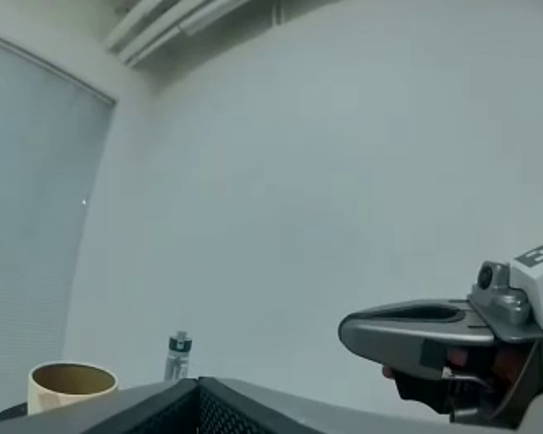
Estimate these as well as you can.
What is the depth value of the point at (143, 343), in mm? 1019 mm
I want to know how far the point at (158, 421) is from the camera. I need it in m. 0.058 m
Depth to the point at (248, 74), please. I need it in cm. 138.3 cm
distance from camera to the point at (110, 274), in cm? 130.4 cm
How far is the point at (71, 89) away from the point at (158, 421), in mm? 1984 mm
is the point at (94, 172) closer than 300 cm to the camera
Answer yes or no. yes
